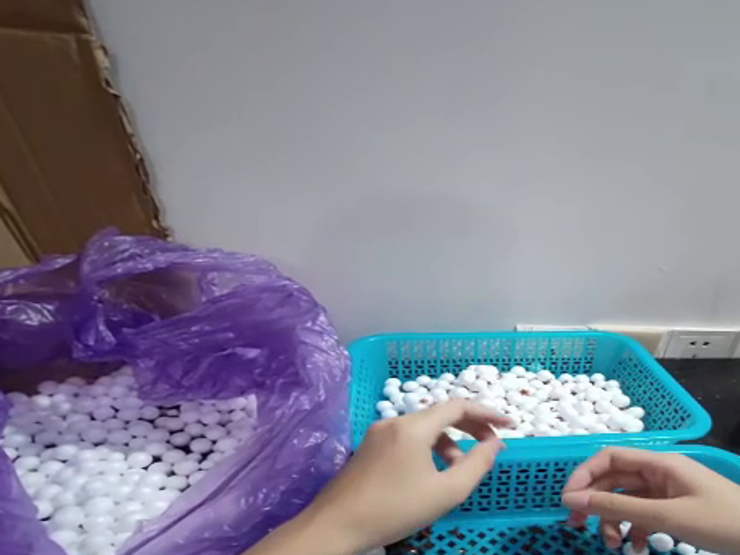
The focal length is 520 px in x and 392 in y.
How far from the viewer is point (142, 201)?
506mm

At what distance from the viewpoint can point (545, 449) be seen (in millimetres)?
337

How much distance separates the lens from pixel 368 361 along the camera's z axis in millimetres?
481

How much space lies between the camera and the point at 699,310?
1.749 feet

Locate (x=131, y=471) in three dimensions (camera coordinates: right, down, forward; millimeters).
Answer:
(-167, 182, 380)

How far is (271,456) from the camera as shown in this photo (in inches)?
10.30

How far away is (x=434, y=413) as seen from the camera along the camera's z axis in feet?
0.859

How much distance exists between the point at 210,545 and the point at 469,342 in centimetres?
33.0

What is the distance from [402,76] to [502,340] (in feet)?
1.109

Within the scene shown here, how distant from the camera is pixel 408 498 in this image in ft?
0.744

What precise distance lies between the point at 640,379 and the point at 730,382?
0.164 metres

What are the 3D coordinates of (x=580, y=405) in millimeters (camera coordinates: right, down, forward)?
(179, 142, 406)

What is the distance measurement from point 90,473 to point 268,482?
0.181 meters

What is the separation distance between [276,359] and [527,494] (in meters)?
0.211

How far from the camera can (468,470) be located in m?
0.244

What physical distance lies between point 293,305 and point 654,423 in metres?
0.317

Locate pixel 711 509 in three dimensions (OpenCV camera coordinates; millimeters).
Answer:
(163, 146, 200)

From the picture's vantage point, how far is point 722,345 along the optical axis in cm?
53.5
